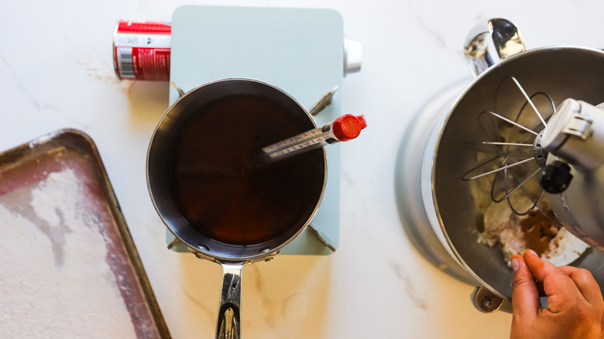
[request] Need depth of pixel (333, 194) from the camera.
[reply] Approx. 60.6 centimeters
[request] From where the camera sits, does the stainless steel saucepan lie nearer than pixel (351, 227)? Answer yes or no.
[reply] Yes
[request] does the red and white can exceed 20 centimeters in distance from the camera
Answer yes or no.
[reply] Yes
[request] Based on this photo, what's the distance between the stainless steel saucepan located at (214, 202) and the red and white can located at (142, 50)?
[reply] Approx. 18.3 centimeters
[request] depth from camera for pixel (313, 171)
[reply] Approx. 54.8 centimeters
[request] How far is pixel (322, 76) from me, looking through this camera?
[reply] Approx. 60.8 centimeters
